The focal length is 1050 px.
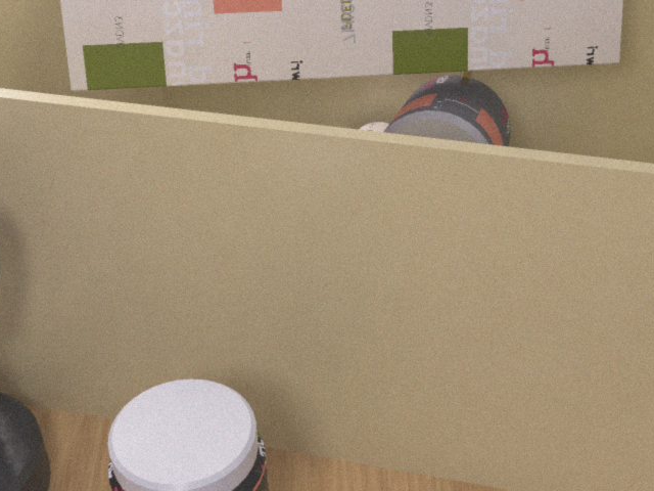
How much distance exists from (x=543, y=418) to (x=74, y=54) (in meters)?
0.323

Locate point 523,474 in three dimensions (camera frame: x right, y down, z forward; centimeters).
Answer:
(10.8, 12.5, 57.5)

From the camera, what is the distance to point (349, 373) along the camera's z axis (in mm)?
561

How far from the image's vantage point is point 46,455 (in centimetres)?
59.6

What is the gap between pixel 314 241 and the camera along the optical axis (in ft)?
1.676

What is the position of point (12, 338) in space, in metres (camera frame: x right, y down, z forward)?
(-0.181, 0.053, 0.614)

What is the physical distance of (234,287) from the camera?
1.784 feet

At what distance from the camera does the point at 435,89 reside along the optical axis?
0.650 m

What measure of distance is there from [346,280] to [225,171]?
0.266 ft

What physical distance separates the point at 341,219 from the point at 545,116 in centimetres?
32.2

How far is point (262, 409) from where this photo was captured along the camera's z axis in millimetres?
597

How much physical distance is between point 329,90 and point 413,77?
6.7 centimetres

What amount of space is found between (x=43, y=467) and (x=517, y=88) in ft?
1.365

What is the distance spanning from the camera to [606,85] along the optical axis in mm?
741

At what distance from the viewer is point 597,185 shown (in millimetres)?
451

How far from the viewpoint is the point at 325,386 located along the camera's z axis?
22.52 inches

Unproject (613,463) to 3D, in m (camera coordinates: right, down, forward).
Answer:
(0.151, 0.115, 0.553)

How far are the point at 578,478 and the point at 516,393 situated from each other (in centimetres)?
6.9
